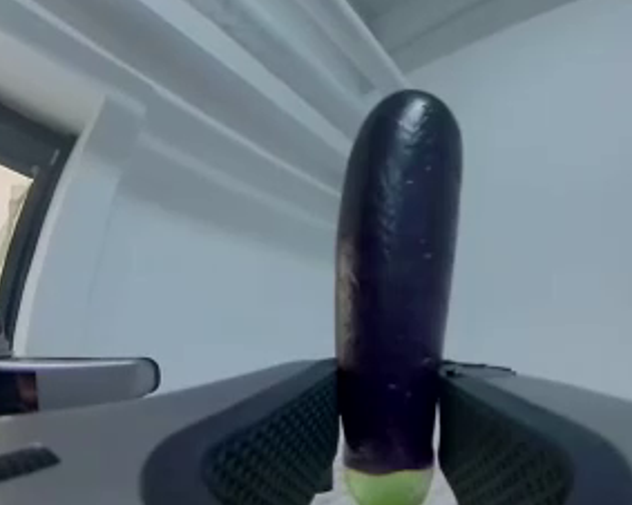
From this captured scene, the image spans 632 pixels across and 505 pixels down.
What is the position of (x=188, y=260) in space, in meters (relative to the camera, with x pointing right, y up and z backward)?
(-0.366, -0.027, -0.983)

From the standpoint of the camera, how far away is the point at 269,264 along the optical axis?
1.215 m

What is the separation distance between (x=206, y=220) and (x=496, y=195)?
39.84 inches

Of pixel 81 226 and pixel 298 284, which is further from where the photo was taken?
pixel 298 284

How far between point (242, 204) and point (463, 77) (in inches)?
45.13

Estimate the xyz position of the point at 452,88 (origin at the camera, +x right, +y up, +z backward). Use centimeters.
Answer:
(62.0, 76.2, -135.7)

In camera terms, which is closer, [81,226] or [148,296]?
[81,226]

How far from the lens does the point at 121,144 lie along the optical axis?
0.814 meters

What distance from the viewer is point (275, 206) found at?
1.302 metres

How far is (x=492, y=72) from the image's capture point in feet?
4.024

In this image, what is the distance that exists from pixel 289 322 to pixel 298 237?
1.104 ft

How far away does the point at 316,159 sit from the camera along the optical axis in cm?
148.5

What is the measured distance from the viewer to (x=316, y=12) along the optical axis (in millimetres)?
765

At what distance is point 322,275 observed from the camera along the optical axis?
142.7 cm

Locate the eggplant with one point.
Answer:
(398, 267)

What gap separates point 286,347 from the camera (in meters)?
1.187

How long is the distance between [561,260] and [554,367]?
343 mm

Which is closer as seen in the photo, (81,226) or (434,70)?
(81,226)
